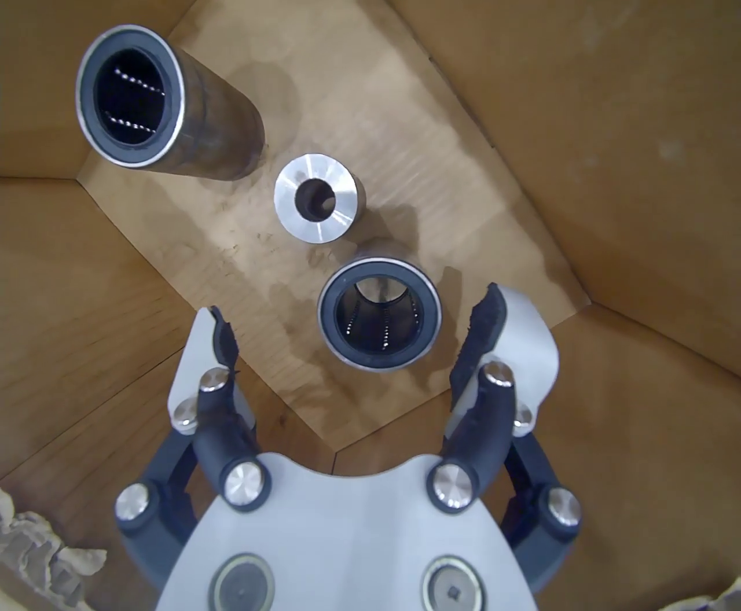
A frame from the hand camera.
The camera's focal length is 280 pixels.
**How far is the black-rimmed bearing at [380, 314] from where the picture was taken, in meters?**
0.16 meters.

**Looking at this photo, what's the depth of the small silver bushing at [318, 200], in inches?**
6 inches.

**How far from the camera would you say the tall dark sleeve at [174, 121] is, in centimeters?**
10 centimeters.

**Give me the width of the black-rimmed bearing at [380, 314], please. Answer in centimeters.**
5 centimeters.

